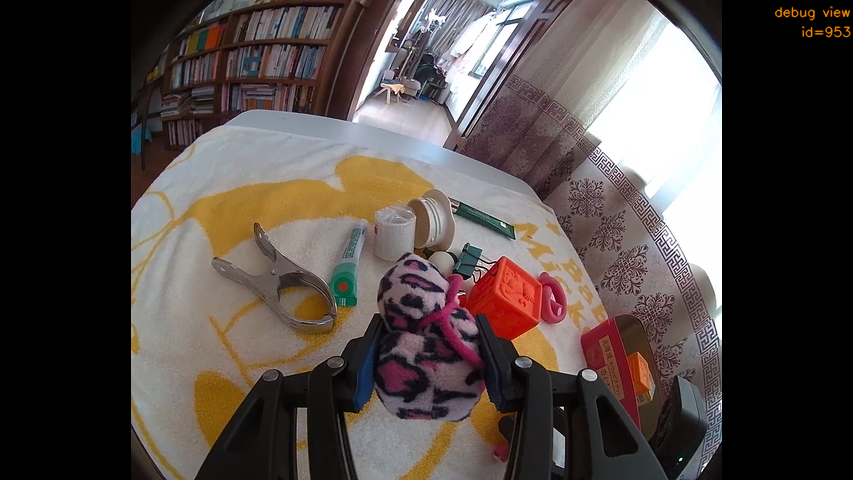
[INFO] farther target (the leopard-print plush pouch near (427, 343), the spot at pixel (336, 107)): spot at pixel (336, 107)
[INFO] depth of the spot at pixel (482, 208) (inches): 14
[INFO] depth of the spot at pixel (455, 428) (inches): 5
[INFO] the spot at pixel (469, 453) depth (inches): 5
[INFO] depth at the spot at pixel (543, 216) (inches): 18
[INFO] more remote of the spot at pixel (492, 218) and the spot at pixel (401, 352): spot at pixel (492, 218)
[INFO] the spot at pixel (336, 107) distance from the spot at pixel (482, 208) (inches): 53
